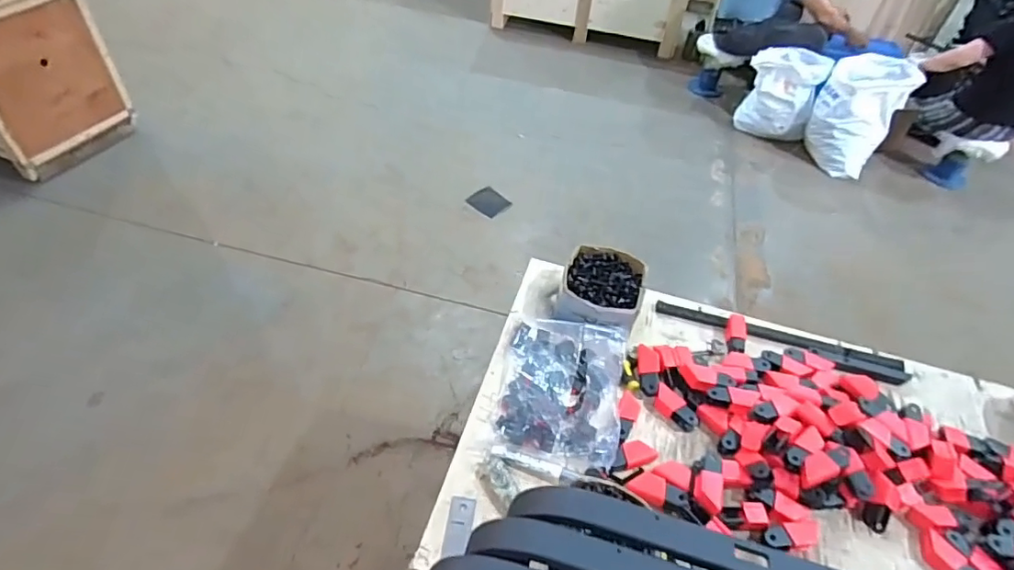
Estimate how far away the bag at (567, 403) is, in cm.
88.8
